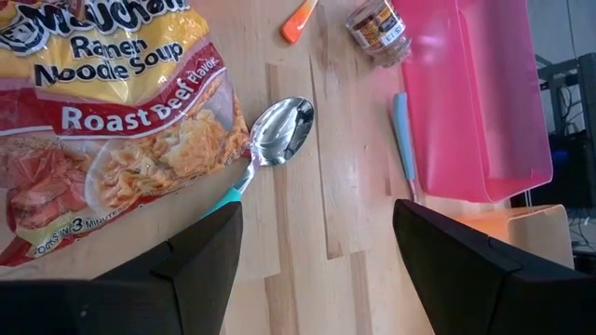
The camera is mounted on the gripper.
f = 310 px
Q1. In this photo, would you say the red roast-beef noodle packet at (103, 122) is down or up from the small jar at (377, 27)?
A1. down

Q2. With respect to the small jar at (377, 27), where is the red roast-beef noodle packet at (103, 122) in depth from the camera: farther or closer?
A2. closer

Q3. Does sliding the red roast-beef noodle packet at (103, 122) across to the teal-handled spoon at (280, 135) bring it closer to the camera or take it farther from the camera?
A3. farther

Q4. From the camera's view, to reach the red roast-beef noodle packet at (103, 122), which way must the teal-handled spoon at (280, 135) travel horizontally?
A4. left

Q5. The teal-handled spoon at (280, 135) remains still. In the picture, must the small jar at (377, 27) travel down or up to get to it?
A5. down

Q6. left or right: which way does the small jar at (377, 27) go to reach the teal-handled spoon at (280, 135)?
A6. left

